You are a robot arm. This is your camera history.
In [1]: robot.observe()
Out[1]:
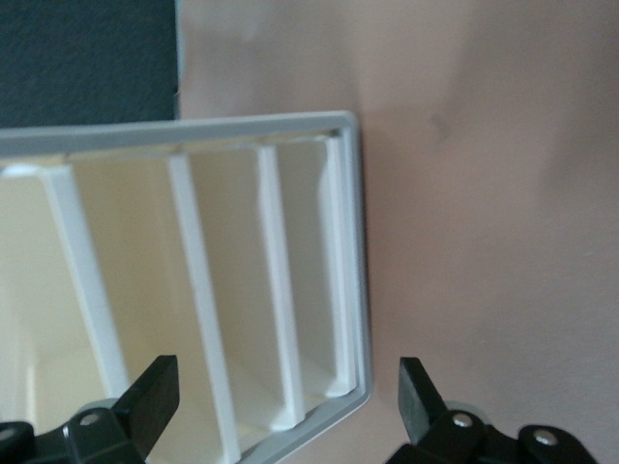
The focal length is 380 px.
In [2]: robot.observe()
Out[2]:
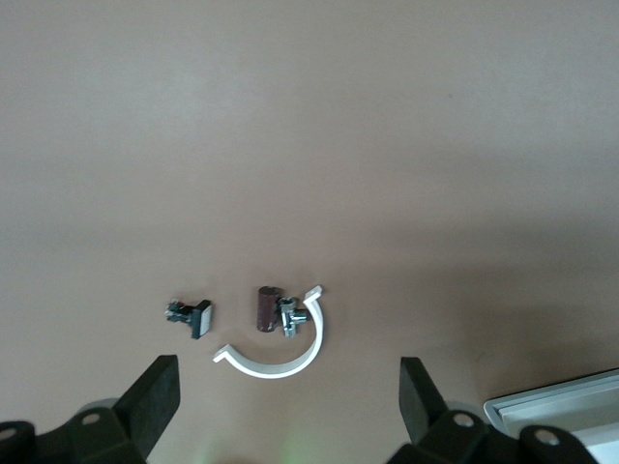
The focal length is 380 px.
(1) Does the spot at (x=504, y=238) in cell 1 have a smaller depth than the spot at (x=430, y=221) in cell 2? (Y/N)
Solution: Y
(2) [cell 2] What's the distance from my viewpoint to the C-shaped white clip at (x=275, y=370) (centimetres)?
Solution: 57.5cm
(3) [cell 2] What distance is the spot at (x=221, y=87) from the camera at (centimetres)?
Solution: 47.2cm
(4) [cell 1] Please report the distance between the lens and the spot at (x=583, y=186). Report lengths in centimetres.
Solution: 20.0cm
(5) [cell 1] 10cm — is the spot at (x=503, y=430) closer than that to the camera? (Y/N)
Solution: N
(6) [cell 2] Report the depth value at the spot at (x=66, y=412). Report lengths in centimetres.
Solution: 63.6cm
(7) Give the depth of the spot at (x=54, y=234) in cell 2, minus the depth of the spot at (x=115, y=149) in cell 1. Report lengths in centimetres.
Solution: 33.0cm
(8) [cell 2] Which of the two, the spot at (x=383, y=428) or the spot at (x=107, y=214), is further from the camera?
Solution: the spot at (x=383, y=428)
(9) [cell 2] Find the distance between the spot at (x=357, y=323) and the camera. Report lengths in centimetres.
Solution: 55.9cm
